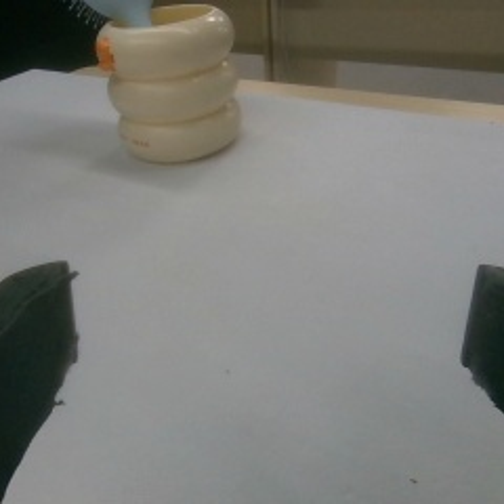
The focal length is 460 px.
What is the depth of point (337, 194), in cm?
30.4
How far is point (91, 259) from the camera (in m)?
0.273
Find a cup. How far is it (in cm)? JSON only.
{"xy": [171, 89], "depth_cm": 32.3}
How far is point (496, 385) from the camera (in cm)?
8.7
